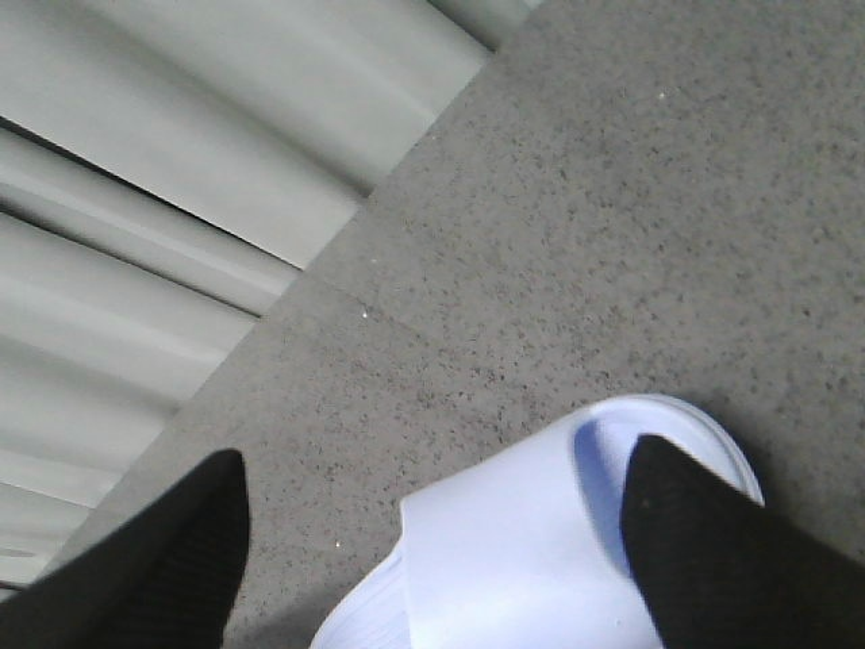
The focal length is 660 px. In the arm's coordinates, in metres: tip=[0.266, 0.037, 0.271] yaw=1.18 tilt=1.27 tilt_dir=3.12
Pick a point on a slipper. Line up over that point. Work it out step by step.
Slipper: pixel (508, 560)
Spot straight below the gripper: (846, 638)
Gap right in the image: about -0.080 m
Gap up in the image: about 0.036 m
Image right, in the arm's axes = (cos(yaw), sin(yaw)) = (cos(1.18), sin(1.18)) = (0.381, 0.925)
Image up, in the arm's axes = (-sin(yaw), cos(yaw)) = (-0.925, 0.381)
Move = gap right * image right + gap up * image up = -0.080 * (0.381, 0.925) + 0.036 * (-0.925, 0.381) = (-0.064, -0.060) m
Target = tip + move = (0.266, 0.037) + (-0.064, -0.060) = (0.202, -0.023) m
Distance to move = sqrt((-0.064)^2 + (-0.060)^2) = 0.088 m
Lined up to begin with (within 0.02 m)? 0.088 >= 0.02, so no
